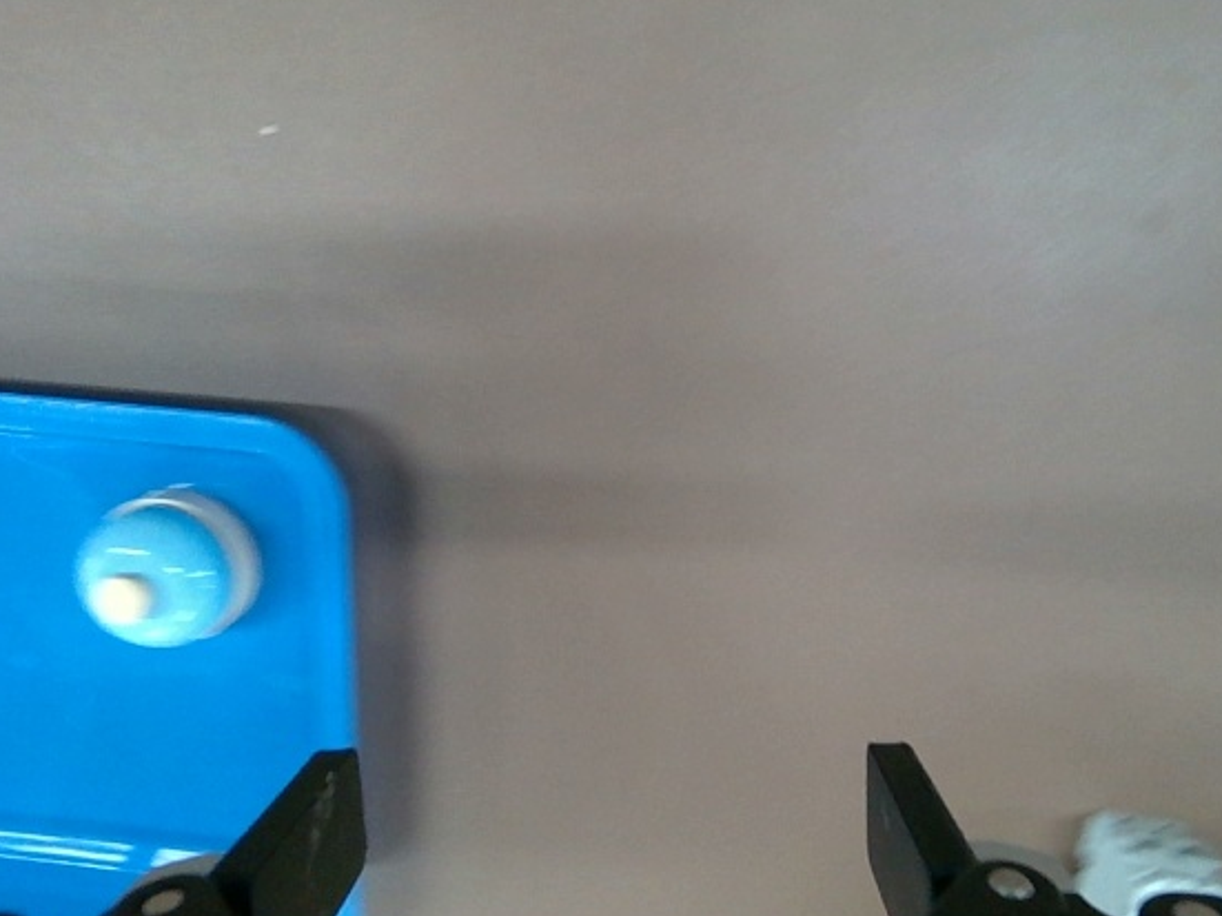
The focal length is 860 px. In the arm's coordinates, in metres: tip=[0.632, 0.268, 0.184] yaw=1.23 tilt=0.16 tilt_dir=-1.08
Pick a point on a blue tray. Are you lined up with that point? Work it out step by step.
Blue tray: at (333, 579)
Where the gripper would land: (688, 491)
Error right in the image ≈ -0.135 m
Error up in the image ≈ -0.028 m
Image right, in the arm's axes = (cos(yaw), sin(yaw)) = (cos(1.23), sin(1.23)) = (0.334, 0.942)
Image up, in the arm's axes = (-sin(yaw), cos(yaw)) = (-0.942, 0.334)
Move = error right · image right + error up · image up = -0.135 · (0.334, 0.942) + (-0.028) · (-0.942, 0.334) = (-0.019, -0.137) m
Target = tip + move = (0.632, 0.268) + (-0.019, -0.137) = (0.613, 0.131) m
Length of the move = √((-0.019)² + (-0.137)²) = 0.138 m
Lined up (within 0.02 m)? 0.138 ≥ 0.02, so no
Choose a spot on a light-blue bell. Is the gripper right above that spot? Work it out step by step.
Light-blue bell: at (165, 571)
Where the gripper would land: (688, 491)
Error right in the image ≈ -0.202 m
Error up in the image ≈ -0.024 m
Image right, in the arm's axes = (cos(yaw), sin(yaw)) = (cos(1.23), sin(1.23)) = (0.334, 0.942)
Image up, in the arm's axes = (-sin(yaw), cos(yaw)) = (-0.942, 0.334)
Move = error right · image right + error up · image up = -0.202 · (0.334, 0.942) + (-0.024) · (-0.942, 0.334) = (-0.045, -0.198) m
Target = tip + move = (0.632, 0.268) + (-0.045, -0.198) = (0.587, 0.070) m
Length of the move = √((-0.045)² + (-0.198)²) = 0.203 m
Lined up (within 0.02 m)? 0.203 ≥ 0.02, so no
